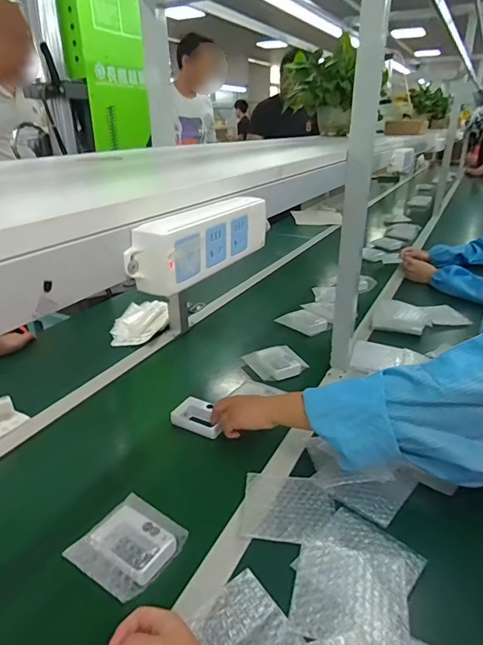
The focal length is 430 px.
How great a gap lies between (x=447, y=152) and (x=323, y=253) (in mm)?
1127

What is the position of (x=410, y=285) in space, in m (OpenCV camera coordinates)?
(0.552, -0.122, 1.390)

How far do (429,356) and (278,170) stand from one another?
59.7 cm

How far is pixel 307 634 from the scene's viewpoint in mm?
449

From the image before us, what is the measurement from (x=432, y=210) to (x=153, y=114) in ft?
6.561

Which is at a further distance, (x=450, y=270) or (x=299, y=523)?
(x=450, y=270)

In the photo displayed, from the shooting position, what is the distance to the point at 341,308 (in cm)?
89.5

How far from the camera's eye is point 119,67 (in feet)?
4.188

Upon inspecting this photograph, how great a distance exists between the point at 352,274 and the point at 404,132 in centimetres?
106.2

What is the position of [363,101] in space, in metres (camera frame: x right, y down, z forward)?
(0.203, -0.368, 0.709)

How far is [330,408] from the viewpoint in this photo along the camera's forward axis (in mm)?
620

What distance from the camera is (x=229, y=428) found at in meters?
0.702

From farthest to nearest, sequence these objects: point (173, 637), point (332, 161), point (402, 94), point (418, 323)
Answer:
1. point (402, 94)
2. point (418, 323)
3. point (332, 161)
4. point (173, 637)

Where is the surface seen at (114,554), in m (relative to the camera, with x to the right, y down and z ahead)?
(-0.155, 0.283, 0.519)

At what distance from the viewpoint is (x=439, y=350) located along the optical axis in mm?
933

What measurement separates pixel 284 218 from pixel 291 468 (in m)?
1.737

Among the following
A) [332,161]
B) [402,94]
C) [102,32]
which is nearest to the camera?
[332,161]

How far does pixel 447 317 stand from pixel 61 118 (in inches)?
46.81

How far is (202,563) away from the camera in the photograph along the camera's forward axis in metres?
0.541

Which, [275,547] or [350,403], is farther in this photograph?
[350,403]

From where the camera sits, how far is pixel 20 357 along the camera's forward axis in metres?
1.004

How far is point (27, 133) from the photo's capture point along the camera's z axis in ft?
4.203

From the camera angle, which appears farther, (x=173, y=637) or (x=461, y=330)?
(x=461, y=330)
